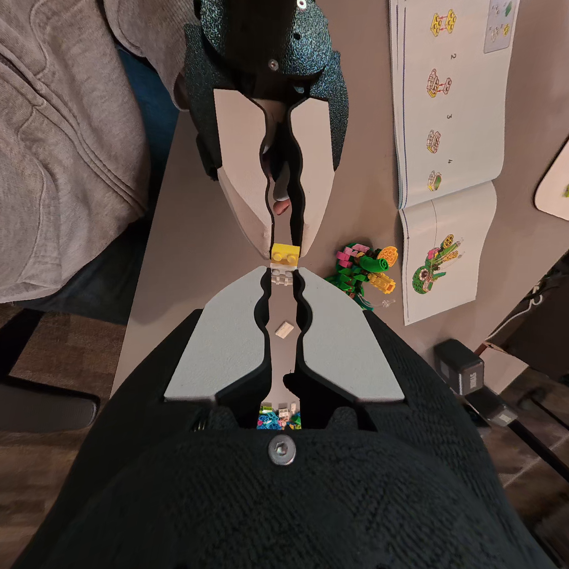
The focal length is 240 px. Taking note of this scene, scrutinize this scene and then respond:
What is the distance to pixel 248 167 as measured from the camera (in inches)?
5.11

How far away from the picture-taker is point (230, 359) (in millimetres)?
74

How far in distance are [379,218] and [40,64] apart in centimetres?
31.5

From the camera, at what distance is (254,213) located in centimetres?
13.1

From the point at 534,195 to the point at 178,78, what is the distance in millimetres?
448

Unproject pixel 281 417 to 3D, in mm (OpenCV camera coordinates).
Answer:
(-5, 241, 431)

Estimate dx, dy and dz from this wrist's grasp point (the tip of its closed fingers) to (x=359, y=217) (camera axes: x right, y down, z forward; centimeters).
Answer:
(9.3, -7.4, 15.1)

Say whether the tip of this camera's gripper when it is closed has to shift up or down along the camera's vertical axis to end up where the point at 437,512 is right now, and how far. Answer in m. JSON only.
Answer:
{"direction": "down", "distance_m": 0.048}

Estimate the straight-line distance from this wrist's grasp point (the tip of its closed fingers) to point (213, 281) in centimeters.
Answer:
17.5

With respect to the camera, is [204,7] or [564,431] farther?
[564,431]

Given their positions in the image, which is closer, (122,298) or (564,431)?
(122,298)

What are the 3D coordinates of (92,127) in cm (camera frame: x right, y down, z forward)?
(-17.2, -14.1, 21.4)

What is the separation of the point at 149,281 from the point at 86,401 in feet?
0.791

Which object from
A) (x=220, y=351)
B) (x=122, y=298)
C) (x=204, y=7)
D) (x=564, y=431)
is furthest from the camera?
(x=564, y=431)

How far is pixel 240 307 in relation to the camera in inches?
3.78

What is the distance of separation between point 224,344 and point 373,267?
233 mm

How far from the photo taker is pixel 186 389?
0.216 feet

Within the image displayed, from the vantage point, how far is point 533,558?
0.132 feet

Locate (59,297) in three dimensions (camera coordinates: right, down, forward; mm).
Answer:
(-352, 21, 374)

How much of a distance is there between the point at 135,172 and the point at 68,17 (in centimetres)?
13.8

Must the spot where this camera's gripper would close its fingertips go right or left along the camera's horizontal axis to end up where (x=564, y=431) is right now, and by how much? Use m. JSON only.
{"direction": "right", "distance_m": 2.913}

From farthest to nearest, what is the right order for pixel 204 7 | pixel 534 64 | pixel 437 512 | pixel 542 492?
pixel 542 492, pixel 534 64, pixel 204 7, pixel 437 512

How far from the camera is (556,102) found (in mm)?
276

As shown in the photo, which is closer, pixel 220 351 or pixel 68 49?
pixel 220 351

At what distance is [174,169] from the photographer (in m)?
0.237

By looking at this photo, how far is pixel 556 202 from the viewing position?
0.334m

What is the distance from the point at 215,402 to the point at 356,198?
278 mm
